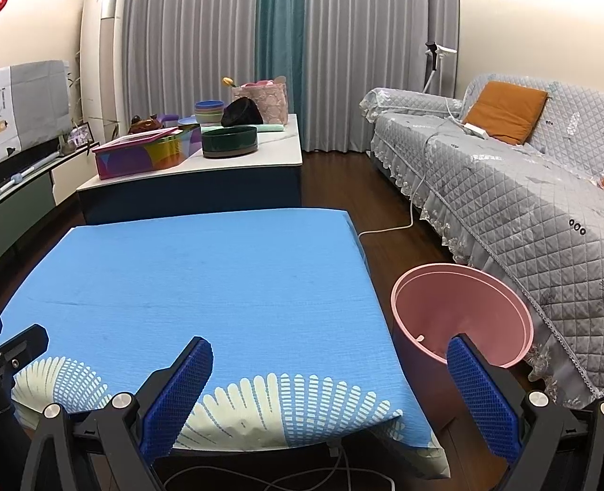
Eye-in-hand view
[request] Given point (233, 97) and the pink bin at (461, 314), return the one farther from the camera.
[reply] Point (233, 97)
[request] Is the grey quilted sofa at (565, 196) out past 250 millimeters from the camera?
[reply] Yes
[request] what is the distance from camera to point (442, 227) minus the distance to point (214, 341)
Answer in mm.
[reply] 652 millimeters
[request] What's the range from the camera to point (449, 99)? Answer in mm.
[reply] 1683 millimeters
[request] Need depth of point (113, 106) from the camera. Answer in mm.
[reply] 1655 millimeters
